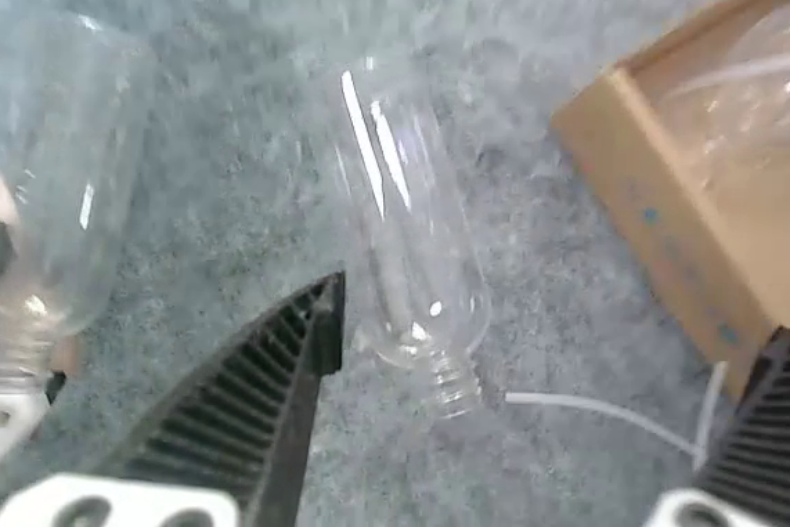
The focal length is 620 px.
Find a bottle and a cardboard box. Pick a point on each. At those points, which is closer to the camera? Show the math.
Bottle: pixel (418, 291), depth: about 22.8 cm
Cardboard box: pixel (738, 270), depth: about 18.9 cm
Depths: 18.9 < 22.8
Answer: cardboard box
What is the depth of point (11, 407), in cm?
19.2
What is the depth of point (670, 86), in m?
0.260
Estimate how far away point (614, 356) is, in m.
0.232
